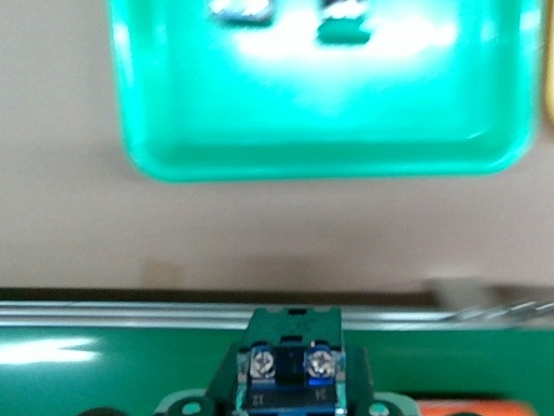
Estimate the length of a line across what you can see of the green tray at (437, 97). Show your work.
Physical span ≈ 25.5 cm
Edge pixels: (112, 39), (542, 39)
Apparent span = 542 − 112 = 430 px
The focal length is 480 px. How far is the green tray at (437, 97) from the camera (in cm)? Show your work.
Depth = focal length × physical span / apparent span = 480 × 25.5 / 430 = 28.5 cm
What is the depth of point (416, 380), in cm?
28.0
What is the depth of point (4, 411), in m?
0.28
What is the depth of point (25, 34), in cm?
30.3
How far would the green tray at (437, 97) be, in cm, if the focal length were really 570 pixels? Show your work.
Depth = focal length × physical span / apparent span = 570 × 25.5 / 430 = 33.8 cm
